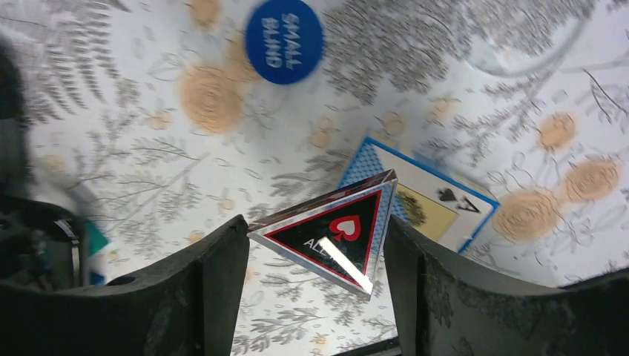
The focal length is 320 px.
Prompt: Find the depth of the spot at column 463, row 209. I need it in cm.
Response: The depth is 19 cm.

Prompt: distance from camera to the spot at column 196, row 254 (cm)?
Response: That's 10 cm.

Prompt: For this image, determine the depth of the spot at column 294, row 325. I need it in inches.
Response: It's about 11 in away.

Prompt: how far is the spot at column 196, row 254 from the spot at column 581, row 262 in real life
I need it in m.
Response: It's about 0.25 m.

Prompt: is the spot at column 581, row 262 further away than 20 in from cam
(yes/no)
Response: no

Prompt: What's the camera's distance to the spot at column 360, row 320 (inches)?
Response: Approximately 10 in.

